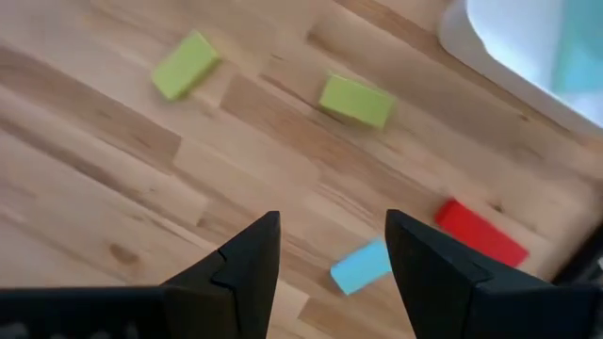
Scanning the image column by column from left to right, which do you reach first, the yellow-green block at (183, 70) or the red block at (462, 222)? the yellow-green block
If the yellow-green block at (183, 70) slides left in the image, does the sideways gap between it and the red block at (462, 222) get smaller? no
